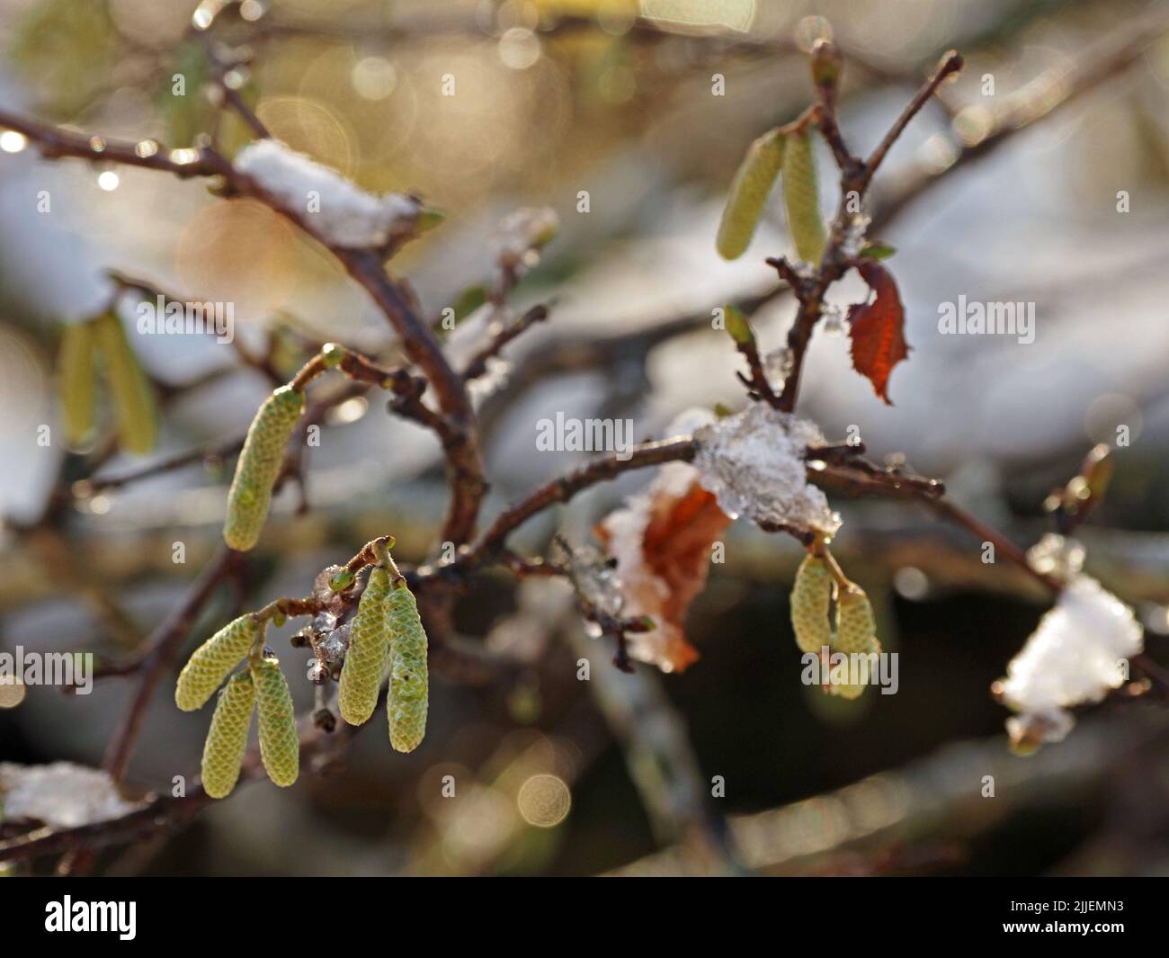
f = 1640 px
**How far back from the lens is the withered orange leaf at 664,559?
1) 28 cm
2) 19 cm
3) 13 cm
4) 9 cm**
1

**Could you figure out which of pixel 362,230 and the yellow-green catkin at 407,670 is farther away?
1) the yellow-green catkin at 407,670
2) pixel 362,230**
2

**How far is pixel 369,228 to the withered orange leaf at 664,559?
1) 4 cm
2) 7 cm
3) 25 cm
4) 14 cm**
2

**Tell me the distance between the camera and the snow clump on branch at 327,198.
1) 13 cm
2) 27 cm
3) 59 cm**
2

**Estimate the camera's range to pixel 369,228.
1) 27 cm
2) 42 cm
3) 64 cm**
1

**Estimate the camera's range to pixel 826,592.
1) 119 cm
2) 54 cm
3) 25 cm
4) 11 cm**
3

